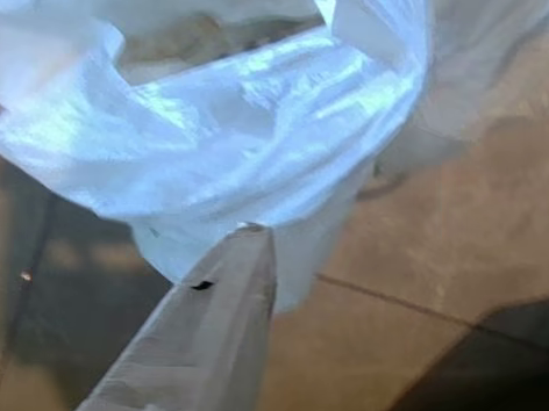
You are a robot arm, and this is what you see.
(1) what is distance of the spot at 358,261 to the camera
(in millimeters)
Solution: Somewhere near 516 mm.
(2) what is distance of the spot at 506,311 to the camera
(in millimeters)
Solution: Somewhere near 542 mm.
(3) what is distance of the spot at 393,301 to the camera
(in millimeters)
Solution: Somewhere near 532 mm.
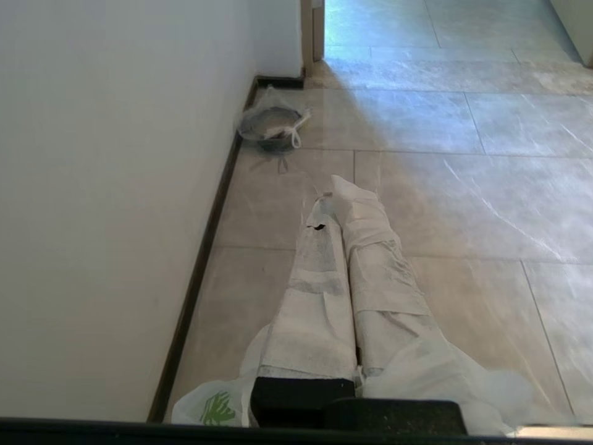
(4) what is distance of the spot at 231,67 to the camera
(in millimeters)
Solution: Somewhere near 1177 mm.
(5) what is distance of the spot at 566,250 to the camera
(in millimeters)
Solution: Somewhere near 971 mm.
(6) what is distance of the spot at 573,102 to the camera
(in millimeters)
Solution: Somewhere near 1412 mm.
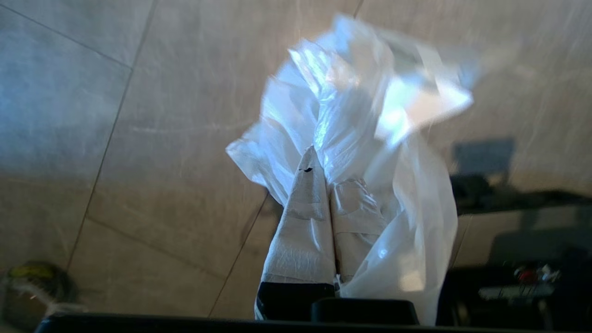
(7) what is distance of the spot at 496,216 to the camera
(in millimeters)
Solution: Somewhere near 471 mm.
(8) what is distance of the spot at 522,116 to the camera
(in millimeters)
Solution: Somewhere near 678 mm.
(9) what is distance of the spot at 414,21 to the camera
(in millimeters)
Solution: Somewhere near 643 mm.
